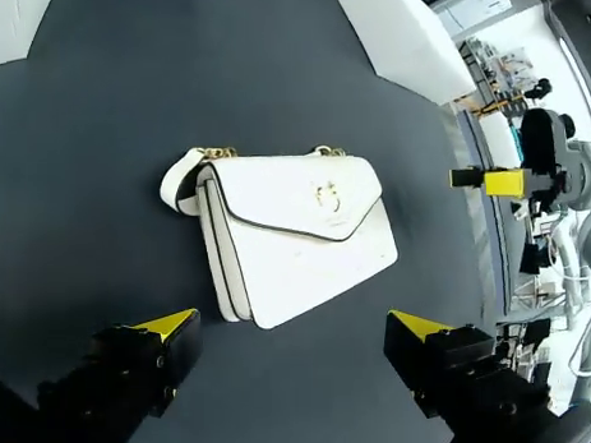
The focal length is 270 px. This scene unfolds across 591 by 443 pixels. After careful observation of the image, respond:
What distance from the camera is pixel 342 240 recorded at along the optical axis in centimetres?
24.9

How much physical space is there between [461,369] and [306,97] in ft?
1.209

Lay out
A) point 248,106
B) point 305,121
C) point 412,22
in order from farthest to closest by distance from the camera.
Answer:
point 412,22
point 305,121
point 248,106

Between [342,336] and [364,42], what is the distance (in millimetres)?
584

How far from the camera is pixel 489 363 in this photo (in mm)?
61

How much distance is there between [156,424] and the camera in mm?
167

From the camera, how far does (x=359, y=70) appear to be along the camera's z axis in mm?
463

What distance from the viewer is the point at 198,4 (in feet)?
0.903

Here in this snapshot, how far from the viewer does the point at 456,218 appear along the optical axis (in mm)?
602

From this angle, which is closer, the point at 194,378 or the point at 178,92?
the point at 194,378

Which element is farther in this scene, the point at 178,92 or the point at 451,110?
the point at 451,110

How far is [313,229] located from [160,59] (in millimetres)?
251

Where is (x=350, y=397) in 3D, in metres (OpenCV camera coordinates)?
(0.074, 0.236, 0.302)

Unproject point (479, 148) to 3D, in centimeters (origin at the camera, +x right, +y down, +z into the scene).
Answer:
(84.6, -33.5, 100.1)

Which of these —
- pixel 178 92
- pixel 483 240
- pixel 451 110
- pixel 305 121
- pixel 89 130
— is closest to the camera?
pixel 89 130

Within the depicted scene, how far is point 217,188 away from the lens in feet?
0.640

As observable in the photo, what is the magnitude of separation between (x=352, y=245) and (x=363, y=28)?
527 millimetres

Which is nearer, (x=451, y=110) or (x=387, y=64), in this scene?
(x=387, y=64)

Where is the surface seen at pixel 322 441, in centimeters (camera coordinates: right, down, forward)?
(3.6, 28.3, 26.3)

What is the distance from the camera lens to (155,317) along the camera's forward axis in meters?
0.195

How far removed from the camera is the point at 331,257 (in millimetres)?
243

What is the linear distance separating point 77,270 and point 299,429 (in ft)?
0.941

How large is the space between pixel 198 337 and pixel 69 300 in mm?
149
